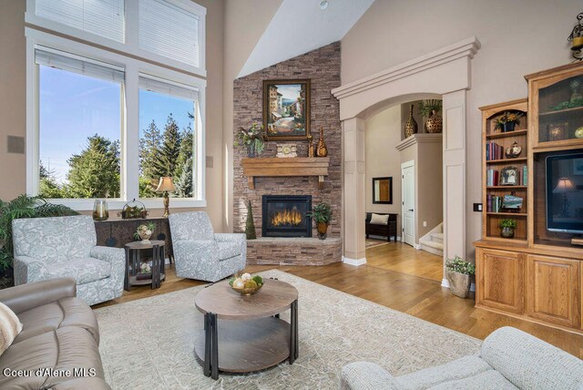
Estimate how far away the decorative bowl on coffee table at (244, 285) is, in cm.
240.2
